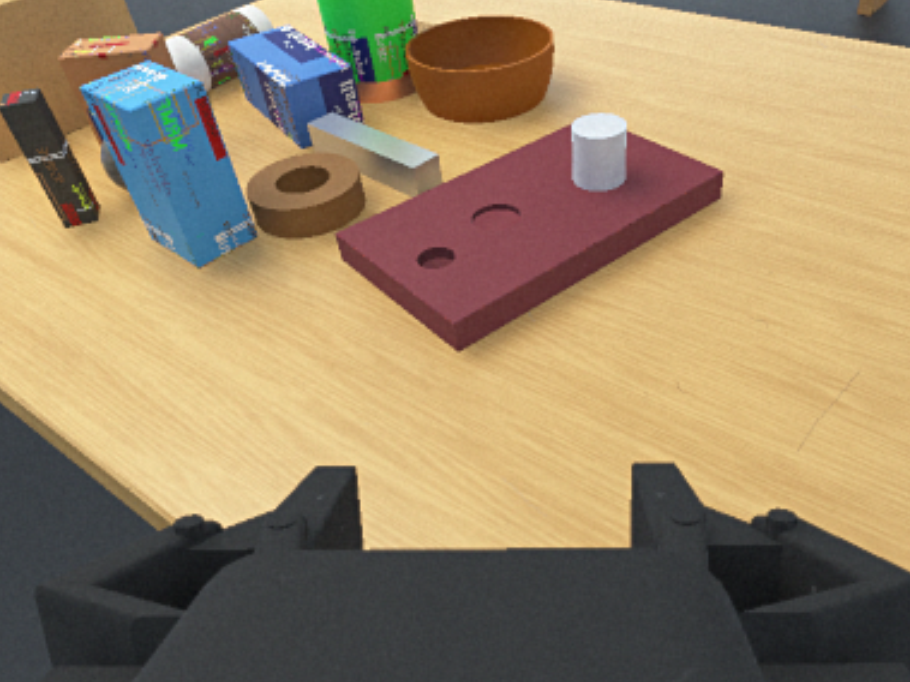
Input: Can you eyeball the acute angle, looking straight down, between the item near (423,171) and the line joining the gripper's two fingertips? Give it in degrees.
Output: 42 degrees
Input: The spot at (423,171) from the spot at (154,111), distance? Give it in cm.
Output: 15 centimeters
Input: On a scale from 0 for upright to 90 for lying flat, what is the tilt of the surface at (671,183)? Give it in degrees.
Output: 89 degrees
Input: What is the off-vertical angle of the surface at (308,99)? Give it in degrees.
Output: 0 degrees
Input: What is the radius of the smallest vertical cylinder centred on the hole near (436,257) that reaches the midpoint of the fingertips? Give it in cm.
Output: 23 centimeters
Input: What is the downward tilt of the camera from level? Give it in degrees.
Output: 40 degrees
